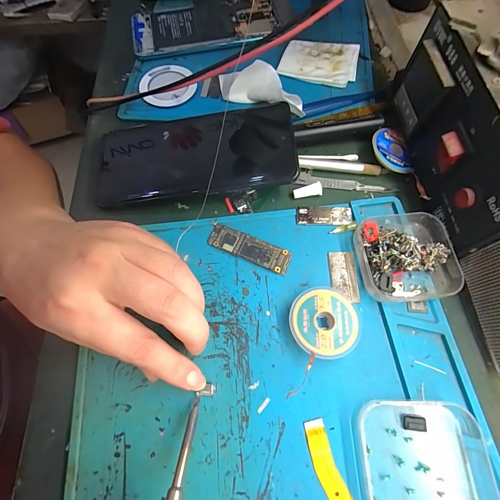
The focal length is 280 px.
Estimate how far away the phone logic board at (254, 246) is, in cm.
21.2
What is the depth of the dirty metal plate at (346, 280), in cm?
20.2
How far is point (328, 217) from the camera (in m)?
0.220
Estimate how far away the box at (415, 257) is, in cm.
19.7
